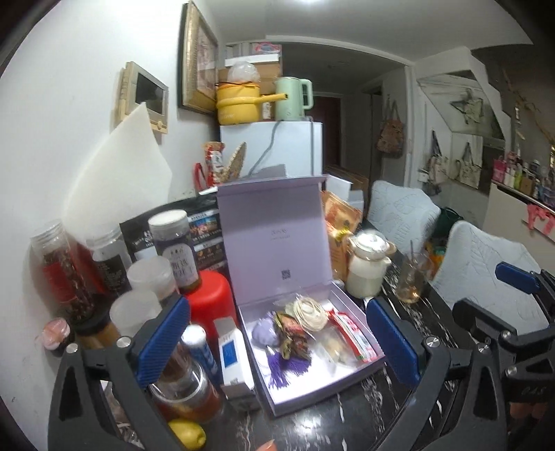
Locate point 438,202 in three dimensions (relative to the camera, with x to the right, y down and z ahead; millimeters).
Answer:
(1755, -351, 1792)

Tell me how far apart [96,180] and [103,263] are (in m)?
0.16

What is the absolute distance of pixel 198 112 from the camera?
804 millimetres

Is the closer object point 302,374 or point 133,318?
point 133,318

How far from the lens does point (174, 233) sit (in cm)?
25.9

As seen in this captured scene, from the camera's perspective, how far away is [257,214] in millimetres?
419

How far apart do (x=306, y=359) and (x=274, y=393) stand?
0.09 meters

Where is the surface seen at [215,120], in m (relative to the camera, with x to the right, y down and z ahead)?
(-0.364, -0.682, 1.101)

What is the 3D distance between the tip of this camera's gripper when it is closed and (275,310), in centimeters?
32.5

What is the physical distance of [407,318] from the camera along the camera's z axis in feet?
1.33

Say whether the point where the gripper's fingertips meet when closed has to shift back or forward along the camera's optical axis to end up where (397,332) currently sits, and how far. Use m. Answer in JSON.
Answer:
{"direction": "back", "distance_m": 0.056}

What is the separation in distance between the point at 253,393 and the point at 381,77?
292.0cm

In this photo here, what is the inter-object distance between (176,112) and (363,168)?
3.17 metres

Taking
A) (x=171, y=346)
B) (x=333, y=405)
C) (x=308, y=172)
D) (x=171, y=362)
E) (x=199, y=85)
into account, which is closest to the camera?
(x=171, y=346)

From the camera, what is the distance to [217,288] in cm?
31.9

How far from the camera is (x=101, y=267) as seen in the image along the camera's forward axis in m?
0.21

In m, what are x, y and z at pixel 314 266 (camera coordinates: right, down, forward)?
(0.083, 0.068, 0.456)

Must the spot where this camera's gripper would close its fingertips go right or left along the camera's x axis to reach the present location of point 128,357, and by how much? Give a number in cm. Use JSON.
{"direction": "left", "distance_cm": 5.6}

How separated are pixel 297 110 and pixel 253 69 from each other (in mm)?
307

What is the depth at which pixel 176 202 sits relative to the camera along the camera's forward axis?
0.35 metres

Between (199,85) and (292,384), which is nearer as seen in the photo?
(292,384)

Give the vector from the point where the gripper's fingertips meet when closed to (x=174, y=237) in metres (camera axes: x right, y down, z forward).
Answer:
(-0.135, -0.031, 0.129)

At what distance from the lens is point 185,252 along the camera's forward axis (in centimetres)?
27.6

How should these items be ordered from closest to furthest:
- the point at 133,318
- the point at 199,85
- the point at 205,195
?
the point at 133,318 < the point at 205,195 < the point at 199,85

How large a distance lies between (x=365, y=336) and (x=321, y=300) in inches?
5.61

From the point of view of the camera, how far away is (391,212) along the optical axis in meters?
0.82

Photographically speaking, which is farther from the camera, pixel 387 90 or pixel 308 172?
pixel 387 90
